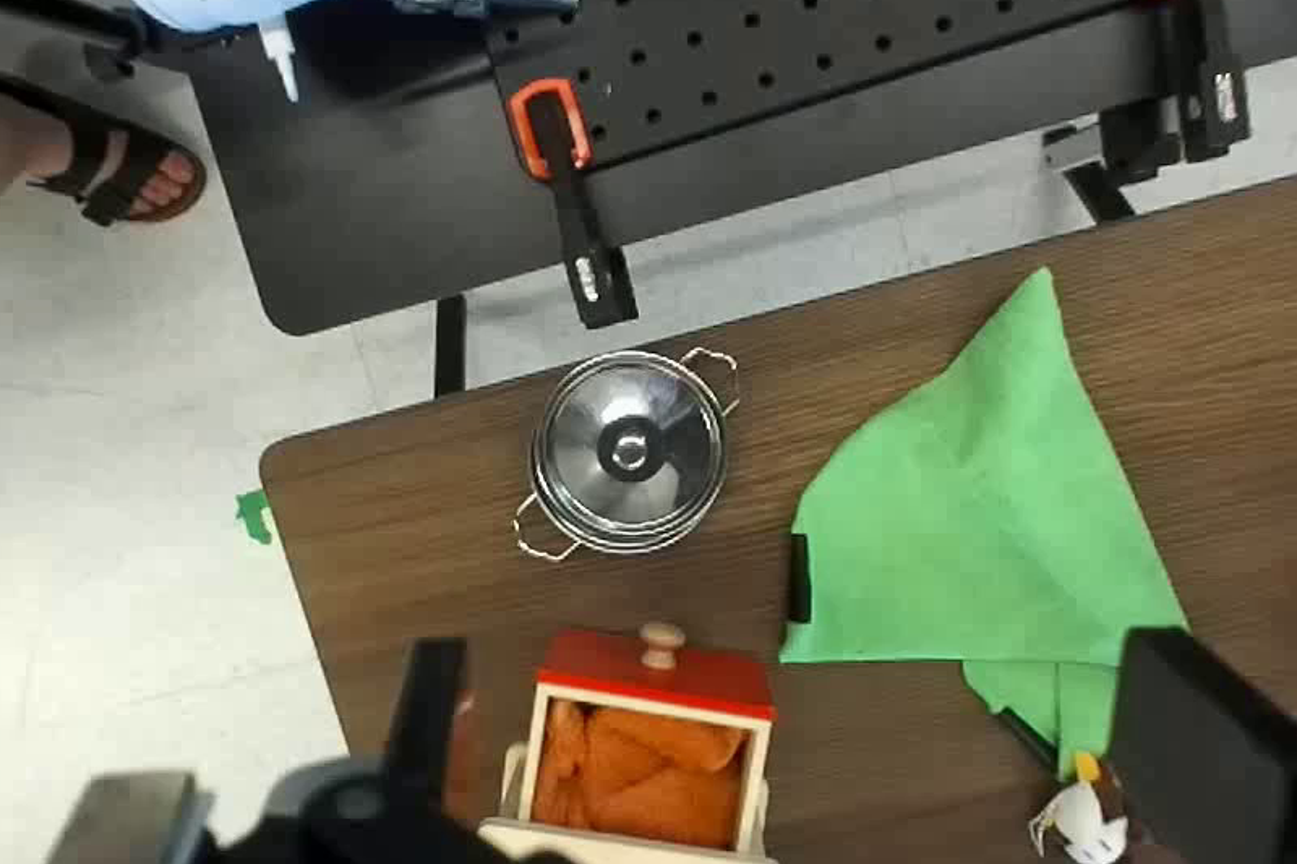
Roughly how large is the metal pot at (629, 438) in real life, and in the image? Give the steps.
Real size ~ 10.6 cm
Edge pixels: (610, 553), (642, 352)
Size in the image = sqrt((642 - 610)**2 + (553 - 352)**2) = 204 px
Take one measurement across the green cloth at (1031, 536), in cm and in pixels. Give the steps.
Real size ~ 18.4 cm
Edge pixels: (858, 430), (1174, 624)
Size in the image = sqrt((1174 - 858)**2 + (624 - 430)**2) = 371 px
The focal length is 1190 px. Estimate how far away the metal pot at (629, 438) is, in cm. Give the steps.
Distance from the camera = focal length * real size / size in the image = 1190 * 10.6 / 204 = 61.8 cm
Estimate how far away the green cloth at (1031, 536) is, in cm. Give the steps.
Distance from the camera = focal length * real size / size in the image = 1190 * 18.4 / 371 = 59.0 cm
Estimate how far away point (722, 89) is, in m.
0.567
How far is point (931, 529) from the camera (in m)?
0.602
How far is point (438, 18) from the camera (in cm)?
57.5
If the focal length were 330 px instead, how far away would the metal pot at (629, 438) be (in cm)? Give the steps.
Distance from the camera = focal length * real size / size in the image = 330 * 10.6 / 204 = 17.1 cm
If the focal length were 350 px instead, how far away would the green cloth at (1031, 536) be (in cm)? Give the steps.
Distance from the camera = focal length * real size / size in the image = 350 * 18.4 / 371 = 17.4 cm
